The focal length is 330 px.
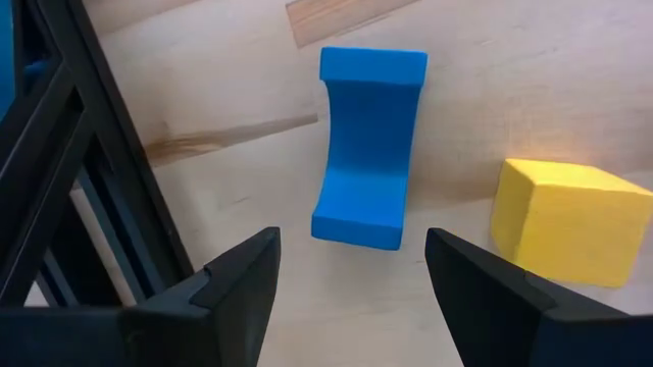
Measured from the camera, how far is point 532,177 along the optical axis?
3.83 inches

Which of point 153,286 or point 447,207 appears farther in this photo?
point 153,286

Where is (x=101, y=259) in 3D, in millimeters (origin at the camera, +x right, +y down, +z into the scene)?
(-123, 40, 178)

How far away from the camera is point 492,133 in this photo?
0.384 feet

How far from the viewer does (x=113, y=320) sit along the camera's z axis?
0.114 feet

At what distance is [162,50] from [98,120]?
0.042 meters

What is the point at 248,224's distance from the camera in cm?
14.9

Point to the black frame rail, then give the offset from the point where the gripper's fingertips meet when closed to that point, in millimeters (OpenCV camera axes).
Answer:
[82, 173], offset (-123, -25, 40)

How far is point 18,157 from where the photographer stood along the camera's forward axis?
0.117 meters

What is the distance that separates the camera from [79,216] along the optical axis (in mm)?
171

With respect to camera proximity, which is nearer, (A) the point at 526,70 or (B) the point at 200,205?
(A) the point at 526,70

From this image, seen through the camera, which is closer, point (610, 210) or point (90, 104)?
point (610, 210)

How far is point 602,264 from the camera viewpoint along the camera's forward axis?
0.095 metres

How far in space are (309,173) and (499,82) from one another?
77 mm

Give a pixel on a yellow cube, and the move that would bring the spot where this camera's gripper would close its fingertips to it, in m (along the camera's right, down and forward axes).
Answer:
[566,219], offset (0.058, -0.010, -0.016)

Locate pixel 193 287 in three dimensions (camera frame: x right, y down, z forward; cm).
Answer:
(-2.7, 2.0, 6.6)

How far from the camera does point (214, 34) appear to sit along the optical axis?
4.99 inches

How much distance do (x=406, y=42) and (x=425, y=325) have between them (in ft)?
0.385

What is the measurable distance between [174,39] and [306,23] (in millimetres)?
55
